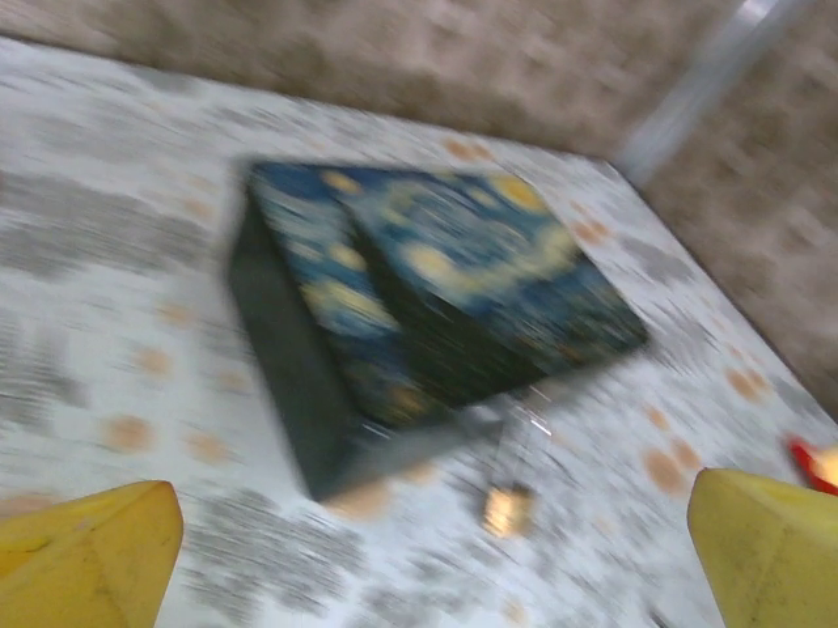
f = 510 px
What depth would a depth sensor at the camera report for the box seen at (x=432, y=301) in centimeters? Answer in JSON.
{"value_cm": 27.4}
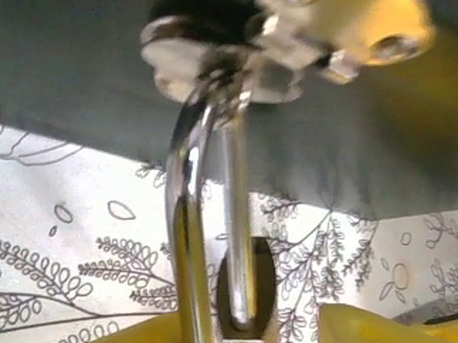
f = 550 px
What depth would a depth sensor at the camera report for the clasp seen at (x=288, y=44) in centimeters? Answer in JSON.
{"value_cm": 6.5}
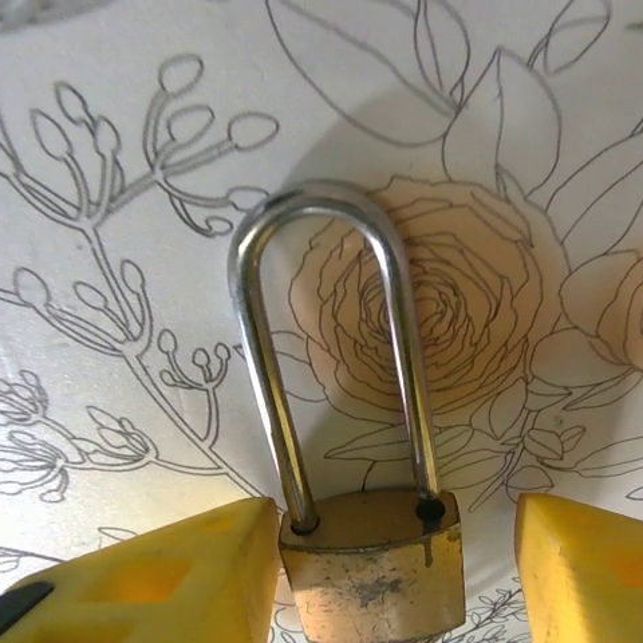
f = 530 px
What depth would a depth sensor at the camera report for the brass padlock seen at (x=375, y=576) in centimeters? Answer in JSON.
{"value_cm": 8.5}
